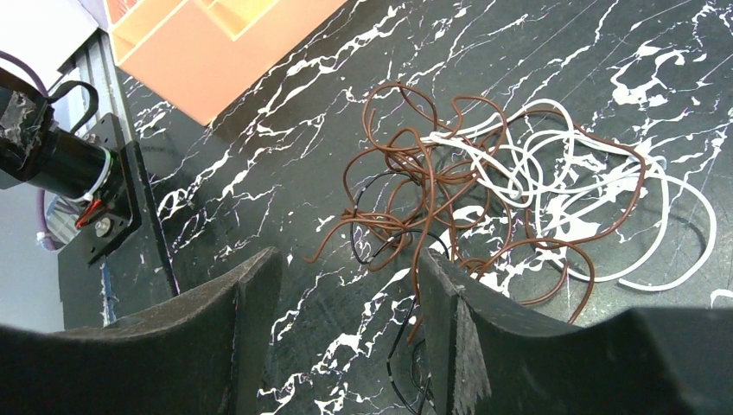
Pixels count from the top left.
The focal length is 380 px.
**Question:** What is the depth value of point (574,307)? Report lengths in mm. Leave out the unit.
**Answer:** 176

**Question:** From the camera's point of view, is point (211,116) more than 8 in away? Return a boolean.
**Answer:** true

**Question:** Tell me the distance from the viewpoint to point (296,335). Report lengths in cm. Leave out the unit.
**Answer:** 23.5

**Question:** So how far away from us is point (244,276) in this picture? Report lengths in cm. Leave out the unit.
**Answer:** 10.7

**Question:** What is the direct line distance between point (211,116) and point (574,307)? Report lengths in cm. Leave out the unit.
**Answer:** 33.7

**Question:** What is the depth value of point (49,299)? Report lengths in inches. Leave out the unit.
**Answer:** 14.5

